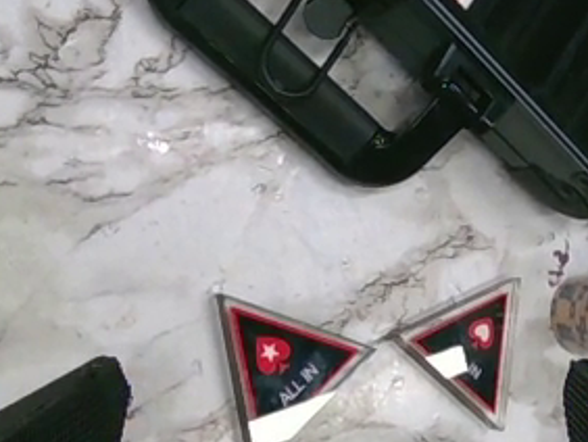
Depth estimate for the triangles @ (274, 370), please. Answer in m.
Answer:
around 0.322 m
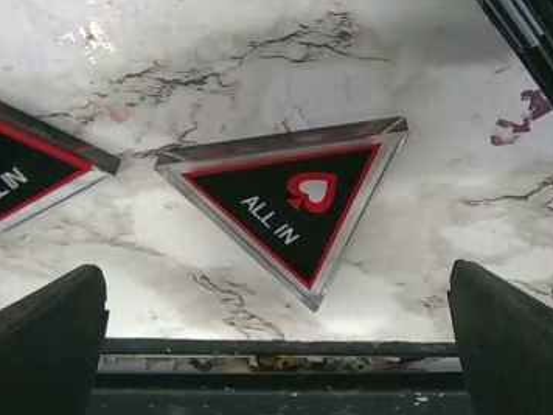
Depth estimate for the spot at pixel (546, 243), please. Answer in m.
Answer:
around 0.188 m
